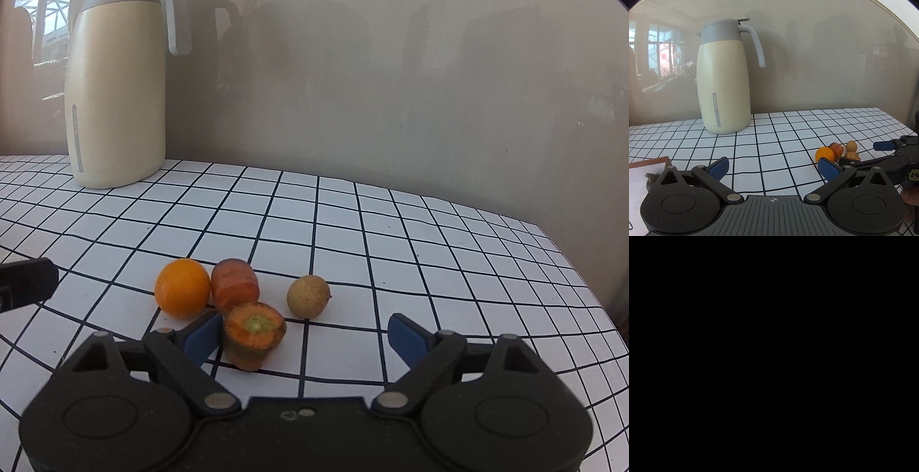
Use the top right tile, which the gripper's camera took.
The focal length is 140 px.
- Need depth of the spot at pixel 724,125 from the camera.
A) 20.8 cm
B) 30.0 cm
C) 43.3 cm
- B
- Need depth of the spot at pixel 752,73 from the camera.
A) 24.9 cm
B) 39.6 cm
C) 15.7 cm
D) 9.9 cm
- B
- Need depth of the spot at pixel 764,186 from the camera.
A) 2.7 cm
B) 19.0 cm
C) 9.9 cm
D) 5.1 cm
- B
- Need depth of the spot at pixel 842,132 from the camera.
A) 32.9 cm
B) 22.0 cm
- A
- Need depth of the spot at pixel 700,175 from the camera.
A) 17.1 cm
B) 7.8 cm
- B
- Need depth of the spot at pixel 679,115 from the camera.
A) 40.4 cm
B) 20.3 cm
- A
